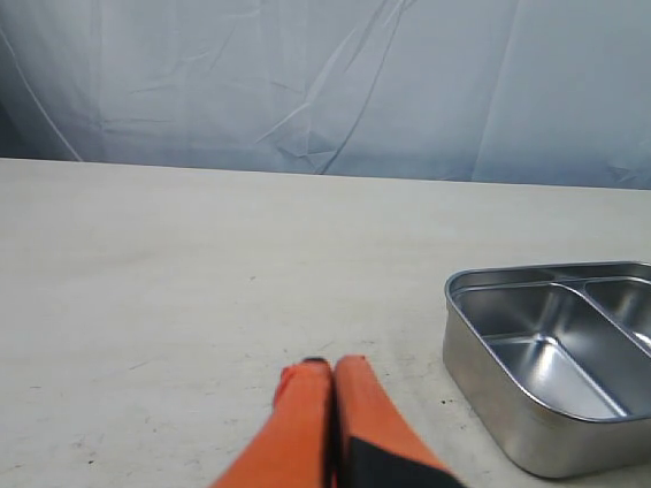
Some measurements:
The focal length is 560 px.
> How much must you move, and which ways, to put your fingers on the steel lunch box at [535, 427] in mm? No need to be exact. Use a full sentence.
In the end effector's own frame, reaching the steel lunch box takes a move of 115 millimetres right, 133 millimetres down and 163 millimetres forward.
